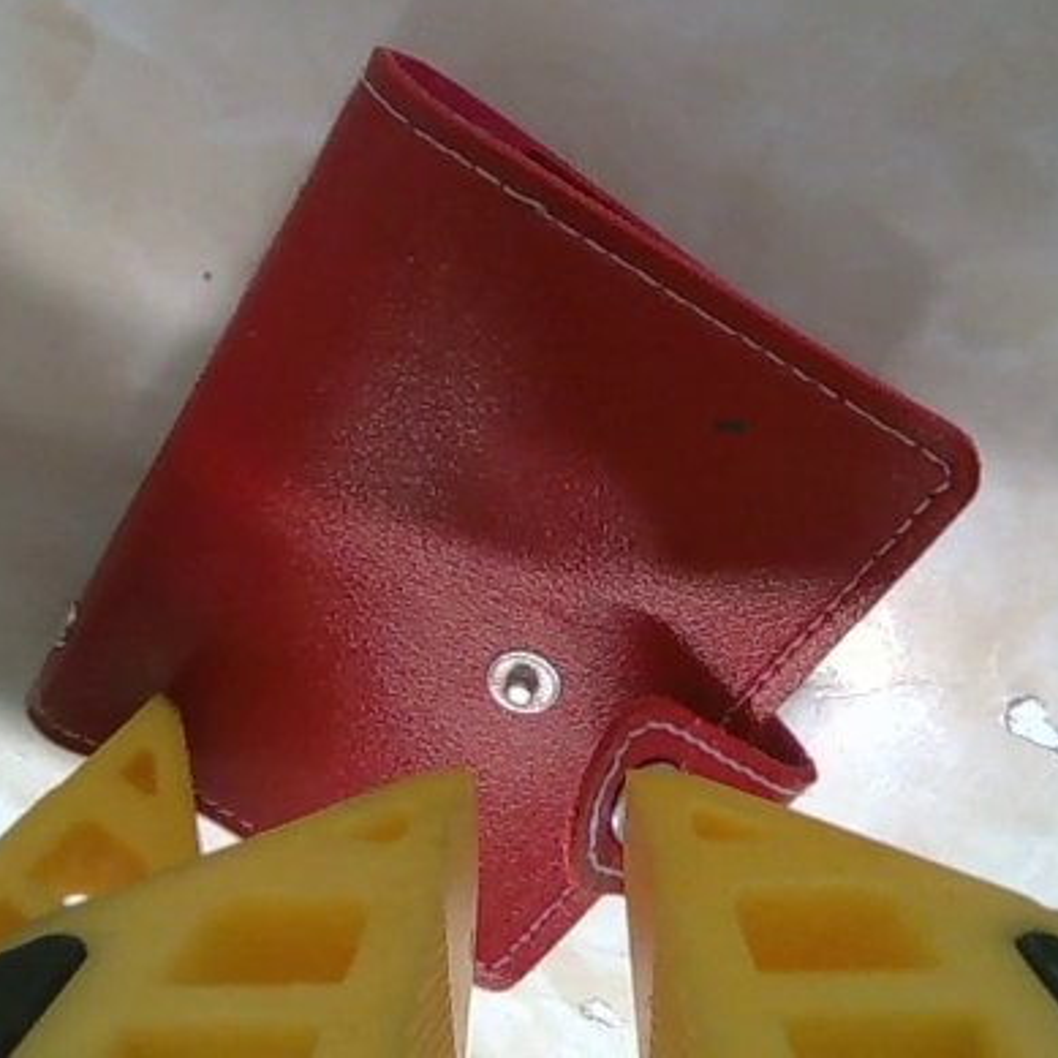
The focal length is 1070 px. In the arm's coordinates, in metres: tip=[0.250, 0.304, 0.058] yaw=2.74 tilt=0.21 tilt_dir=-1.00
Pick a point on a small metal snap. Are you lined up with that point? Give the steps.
Small metal snap: at (523, 678)
Where the gripper would land: (595, 645)
Offset right in the image ~ -0.008 m
Offset up in the image ~ -0.006 m
Image right, in the arm's axes = (cos(yaw), sin(yaw)) = (cos(2.74), sin(2.74)) = (-0.920, 0.391)
Image up, in the arm's axes = (-sin(yaw), cos(yaw)) = (-0.391, -0.920)
Move = offset right * image right + offset up * image up = -0.008 * (-0.920, 0.391) + (-0.006) * (-0.391, -0.920) = (0.010, 0.002) m
New position = tip + move = (0.250, 0.304) + (0.010, 0.002) = (0.260, 0.306) m
Distance to move = sqrt(0.010**2 + 0.002**2) = 0.010 m
Lined up (within 0.02 m)? 0.010 < 0.02, so yes
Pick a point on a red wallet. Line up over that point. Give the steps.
Red wallet: at (504, 501)
Where the gripper would land: (595, 645)
Offset right in the image ~ -0.010 m
Offset up in the image ~ 0.016 m
Image right, in the arm's axes = (cos(yaw), sin(yaw)) = (cos(2.74), sin(2.74)) = (-0.920, 0.391)
Image up, in the arm's axes = (-sin(yaw), cos(yaw)) = (-0.391, -0.920)
Move = offset right * image right + offset up * image up = -0.010 * (-0.920, 0.391) + 0.016 * (-0.391, -0.920) = (0.003, -0.019) m
New position = tip + move = (0.250, 0.304) + (0.003, -0.019) = (0.253, 0.285) m
Distance to move = sqrt(0.003**2 + (-0.019)**2) = 0.019 m
Lined up before moving (within 0.02 m)? 0.019 < 0.02, so yes
